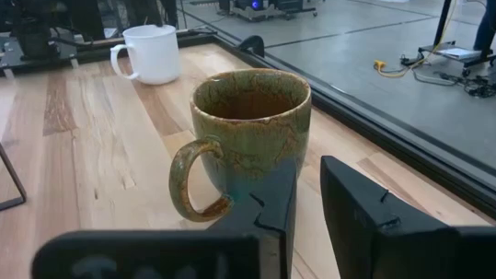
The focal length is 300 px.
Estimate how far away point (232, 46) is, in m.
0.700
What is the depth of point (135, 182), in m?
0.316
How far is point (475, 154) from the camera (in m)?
1.874
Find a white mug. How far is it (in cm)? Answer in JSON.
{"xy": [150, 44], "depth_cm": 49.2}
